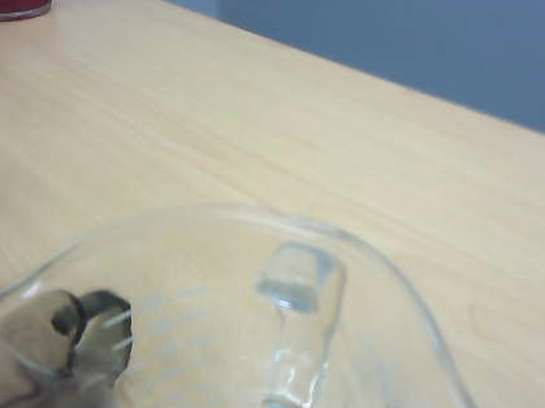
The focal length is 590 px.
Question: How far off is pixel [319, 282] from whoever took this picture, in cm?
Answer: Depth: 30.5 centimetres.

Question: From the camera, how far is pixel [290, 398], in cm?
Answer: I'd say 24.4 centimetres.

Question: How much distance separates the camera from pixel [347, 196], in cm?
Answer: The camera is 37.2 centimetres from pixel [347, 196].

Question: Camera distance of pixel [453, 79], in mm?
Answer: 1614 millimetres, roughly.

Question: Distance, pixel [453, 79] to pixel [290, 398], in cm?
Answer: I get 151.3 centimetres.

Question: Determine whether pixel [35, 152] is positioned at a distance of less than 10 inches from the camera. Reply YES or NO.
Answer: NO.

